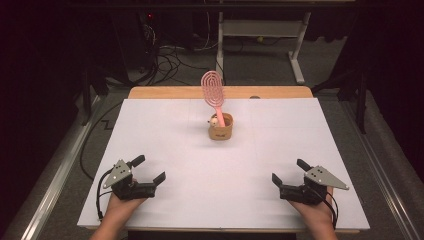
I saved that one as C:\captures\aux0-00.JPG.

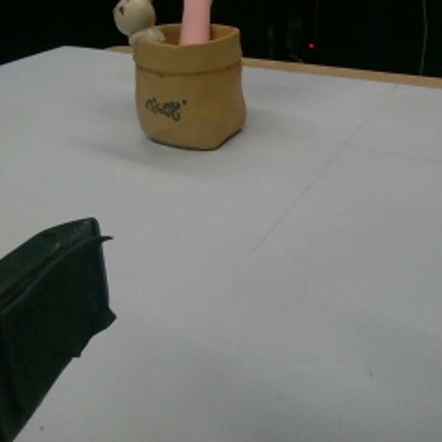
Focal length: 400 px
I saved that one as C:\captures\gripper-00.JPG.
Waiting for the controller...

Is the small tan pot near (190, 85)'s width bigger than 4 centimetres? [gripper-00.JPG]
yes

